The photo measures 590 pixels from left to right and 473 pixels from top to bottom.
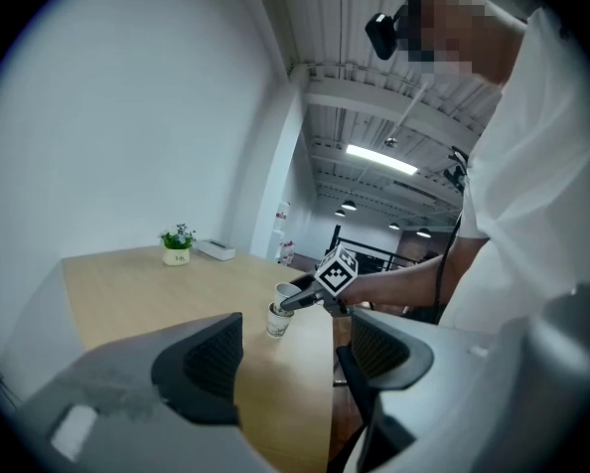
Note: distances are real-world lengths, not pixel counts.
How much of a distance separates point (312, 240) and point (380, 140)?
327.6cm

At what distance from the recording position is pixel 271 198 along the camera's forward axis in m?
1.492

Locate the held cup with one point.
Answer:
[288,293]

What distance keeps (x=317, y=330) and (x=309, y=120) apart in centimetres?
306.7

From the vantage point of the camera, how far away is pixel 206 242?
0.814 m

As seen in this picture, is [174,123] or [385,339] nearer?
[385,339]

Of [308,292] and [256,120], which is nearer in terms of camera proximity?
[308,292]

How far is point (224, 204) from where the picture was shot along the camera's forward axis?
119.7 centimetres

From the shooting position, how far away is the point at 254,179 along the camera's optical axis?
51.89 inches

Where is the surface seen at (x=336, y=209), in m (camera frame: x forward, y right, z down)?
(4.513, 1.277, -0.845)

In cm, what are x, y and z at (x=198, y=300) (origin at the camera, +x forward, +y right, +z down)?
(42.0, -31.7, 21.3)

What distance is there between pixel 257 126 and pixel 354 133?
2.015 meters

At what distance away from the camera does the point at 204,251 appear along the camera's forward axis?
2.685 feet

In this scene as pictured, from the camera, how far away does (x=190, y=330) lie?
0.070m

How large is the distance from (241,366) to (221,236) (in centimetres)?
119.1

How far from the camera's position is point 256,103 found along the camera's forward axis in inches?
42.21

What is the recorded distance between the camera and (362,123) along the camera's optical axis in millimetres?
2024

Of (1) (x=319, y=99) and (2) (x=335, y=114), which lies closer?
(1) (x=319, y=99)
